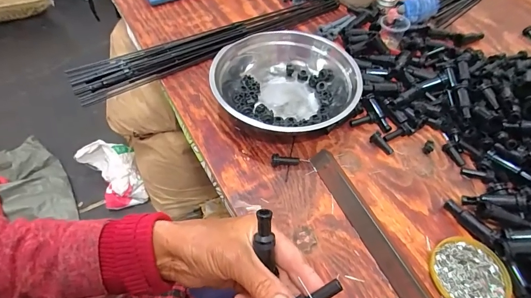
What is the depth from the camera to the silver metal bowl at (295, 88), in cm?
51.5
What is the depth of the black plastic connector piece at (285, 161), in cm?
46.2
